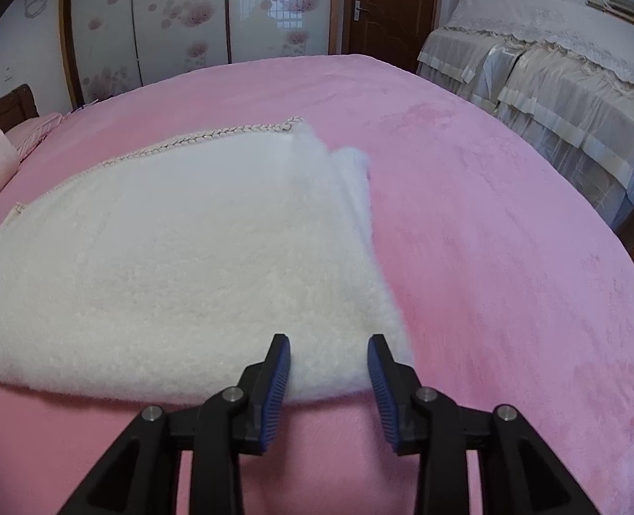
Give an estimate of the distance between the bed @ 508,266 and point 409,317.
10.0 cm
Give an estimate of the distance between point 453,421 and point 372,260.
10.6 cm
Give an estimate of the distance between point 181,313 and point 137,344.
3.1 cm
